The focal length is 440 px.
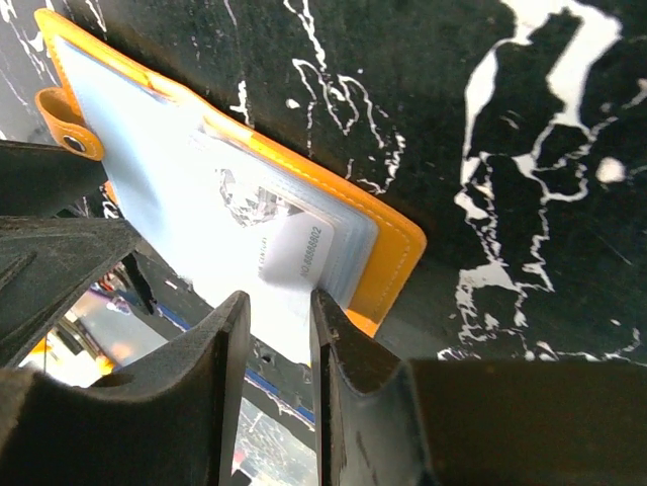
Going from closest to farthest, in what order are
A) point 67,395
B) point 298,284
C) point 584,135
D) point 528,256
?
1. point 67,395
2. point 584,135
3. point 528,256
4. point 298,284

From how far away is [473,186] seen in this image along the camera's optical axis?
0.098 meters

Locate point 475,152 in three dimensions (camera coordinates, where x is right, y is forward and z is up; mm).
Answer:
(31, 93, 19)

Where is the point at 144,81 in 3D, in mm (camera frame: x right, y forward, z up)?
(-58, 138, 52)

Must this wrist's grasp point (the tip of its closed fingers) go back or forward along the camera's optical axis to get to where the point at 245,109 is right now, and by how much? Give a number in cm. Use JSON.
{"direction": "back", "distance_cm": 2.1}

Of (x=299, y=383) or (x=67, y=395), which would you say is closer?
(x=67, y=395)

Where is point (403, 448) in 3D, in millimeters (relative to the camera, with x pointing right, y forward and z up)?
(7, 39, -18)

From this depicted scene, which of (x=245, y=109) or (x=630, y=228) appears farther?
(x=245, y=109)

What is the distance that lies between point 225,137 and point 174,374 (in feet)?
0.253

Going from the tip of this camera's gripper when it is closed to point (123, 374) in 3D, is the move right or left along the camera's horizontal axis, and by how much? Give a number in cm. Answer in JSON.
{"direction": "left", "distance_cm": 2.0}

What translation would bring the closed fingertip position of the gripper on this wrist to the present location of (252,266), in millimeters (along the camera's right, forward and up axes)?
(-10, 10, 11)

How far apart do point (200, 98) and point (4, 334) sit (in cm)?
10.9

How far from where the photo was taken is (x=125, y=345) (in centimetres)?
54.3

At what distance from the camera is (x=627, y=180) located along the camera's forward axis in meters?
0.079

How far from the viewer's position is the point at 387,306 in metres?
0.136

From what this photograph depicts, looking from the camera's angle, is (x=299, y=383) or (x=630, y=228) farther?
(x=299, y=383)

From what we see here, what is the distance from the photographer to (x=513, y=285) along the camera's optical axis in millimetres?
108

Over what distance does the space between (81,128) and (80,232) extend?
0.055 metres

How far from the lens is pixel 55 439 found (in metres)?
0.035

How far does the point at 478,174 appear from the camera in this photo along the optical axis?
9.5 cm

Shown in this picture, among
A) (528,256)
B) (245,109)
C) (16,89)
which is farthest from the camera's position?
(16,89)

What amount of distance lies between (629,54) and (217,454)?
101 mm

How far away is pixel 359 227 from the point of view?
0.387ft

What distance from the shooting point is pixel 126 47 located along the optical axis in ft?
0.466

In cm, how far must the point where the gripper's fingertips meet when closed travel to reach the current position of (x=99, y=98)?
9.8
